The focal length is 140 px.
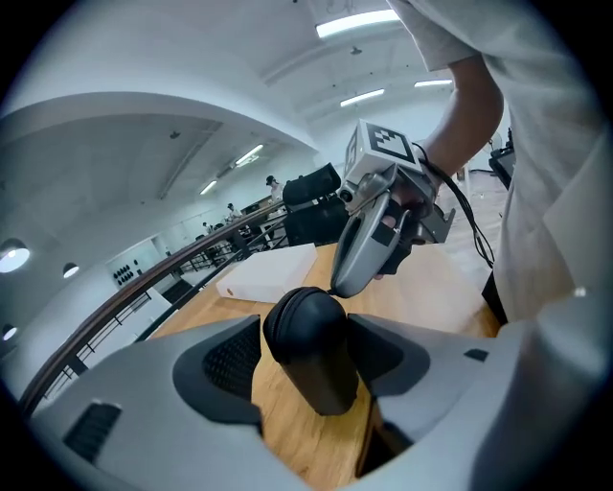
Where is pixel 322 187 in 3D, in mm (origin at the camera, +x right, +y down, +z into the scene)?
(89, -297, 721)

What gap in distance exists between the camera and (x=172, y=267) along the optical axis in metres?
0.623

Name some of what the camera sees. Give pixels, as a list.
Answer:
- black glasses case (314, 360)

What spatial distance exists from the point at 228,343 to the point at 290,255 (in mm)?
438

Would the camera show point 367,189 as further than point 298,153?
No

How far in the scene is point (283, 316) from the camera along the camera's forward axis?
3.21 inches

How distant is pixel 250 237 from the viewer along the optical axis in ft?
9.236

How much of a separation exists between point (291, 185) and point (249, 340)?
0.834 meters

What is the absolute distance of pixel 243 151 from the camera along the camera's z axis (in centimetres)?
386.4

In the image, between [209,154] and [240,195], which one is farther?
[240,195]

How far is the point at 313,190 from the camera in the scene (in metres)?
0.746

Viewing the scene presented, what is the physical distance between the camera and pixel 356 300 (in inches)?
11.40

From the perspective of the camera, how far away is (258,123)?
61.19 inches

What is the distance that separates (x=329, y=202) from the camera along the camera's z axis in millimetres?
779

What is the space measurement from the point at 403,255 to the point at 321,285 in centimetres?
24.5

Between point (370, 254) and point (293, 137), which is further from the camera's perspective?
point (293, 137)

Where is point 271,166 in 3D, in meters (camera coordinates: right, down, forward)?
(-1.092, -2.541, 4.309)

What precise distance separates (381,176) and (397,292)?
0.240 meters
